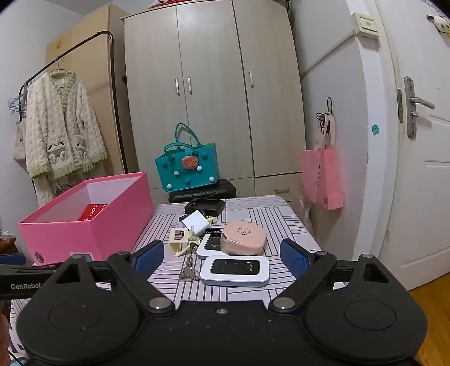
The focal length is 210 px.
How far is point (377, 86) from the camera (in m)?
0.509
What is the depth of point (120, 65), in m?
1.213
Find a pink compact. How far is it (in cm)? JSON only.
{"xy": [241, 238], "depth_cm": 33.0}
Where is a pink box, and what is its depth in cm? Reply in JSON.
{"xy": [52, 233], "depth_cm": 25.3}
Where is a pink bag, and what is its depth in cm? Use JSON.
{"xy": [322, 182], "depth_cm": 87.9}
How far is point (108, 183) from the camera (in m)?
0.518
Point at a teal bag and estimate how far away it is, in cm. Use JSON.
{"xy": [191, 167], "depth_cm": 106.4}
